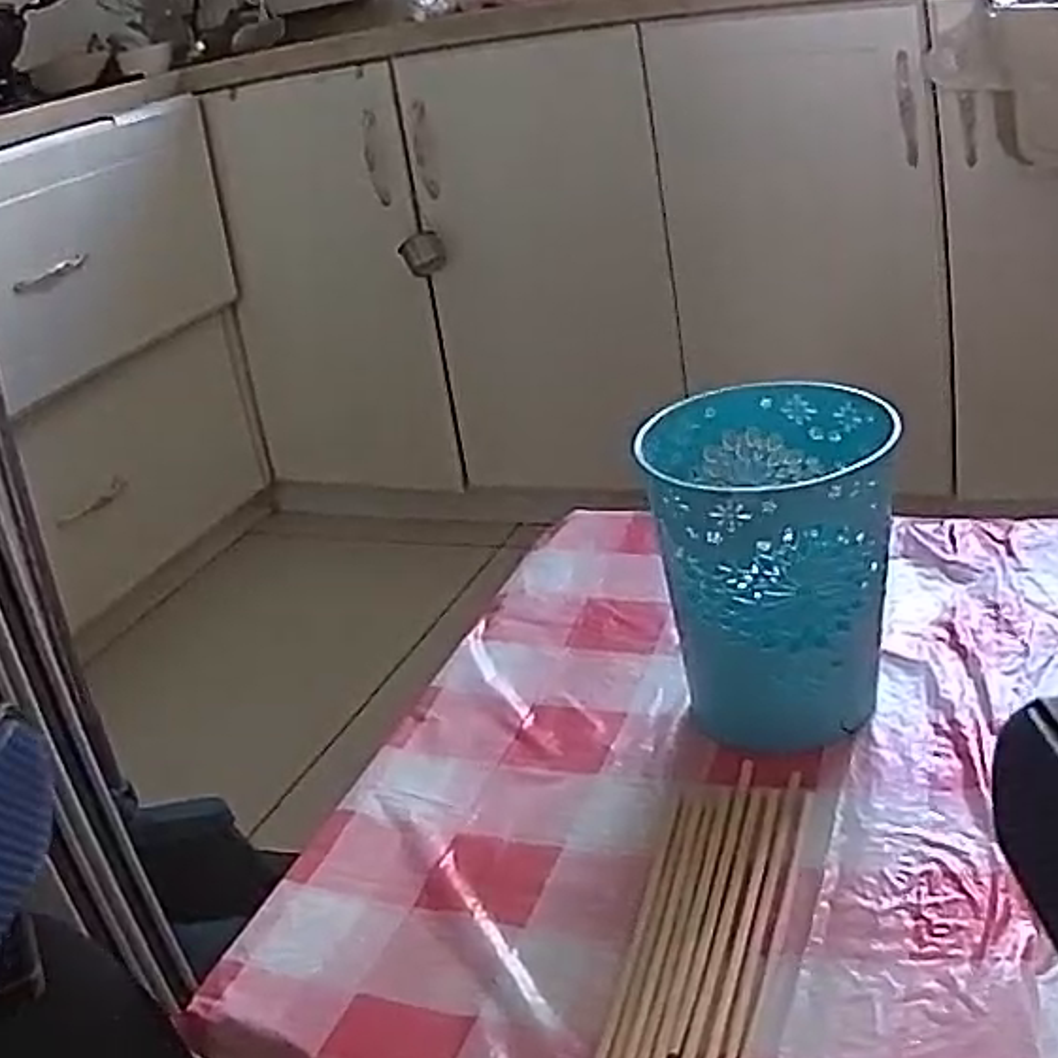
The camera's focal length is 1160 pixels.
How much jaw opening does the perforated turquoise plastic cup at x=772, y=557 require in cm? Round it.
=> 11cm
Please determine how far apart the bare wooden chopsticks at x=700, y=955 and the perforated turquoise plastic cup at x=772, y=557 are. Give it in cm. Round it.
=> 18cm
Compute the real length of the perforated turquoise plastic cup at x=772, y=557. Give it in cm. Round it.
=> 20cm
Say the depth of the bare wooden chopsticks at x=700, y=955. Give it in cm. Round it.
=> 44cm
